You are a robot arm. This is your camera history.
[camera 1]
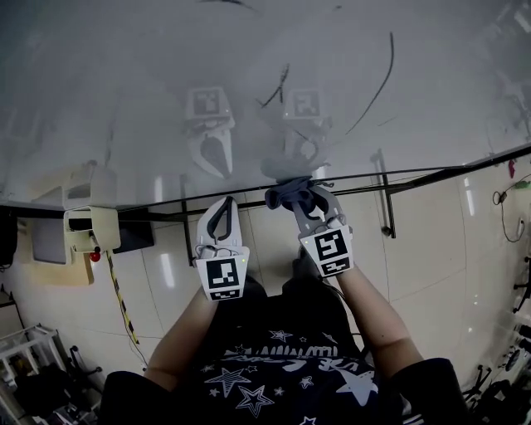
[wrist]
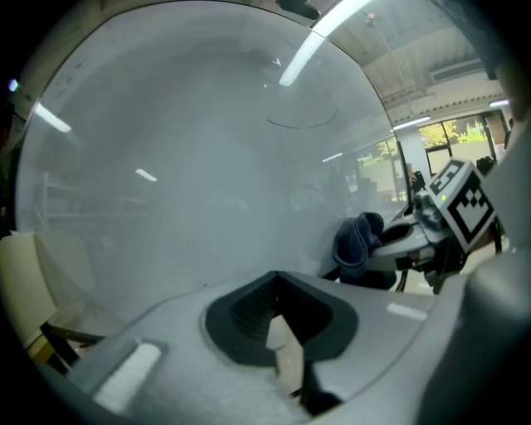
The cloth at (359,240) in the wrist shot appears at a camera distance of 0.113 m.
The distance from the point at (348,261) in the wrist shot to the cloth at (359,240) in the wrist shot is 0.026 m.
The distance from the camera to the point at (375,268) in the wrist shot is 0.117 m.
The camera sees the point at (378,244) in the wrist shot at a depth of 0.131 m.
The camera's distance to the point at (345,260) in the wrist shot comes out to 0.124 m.
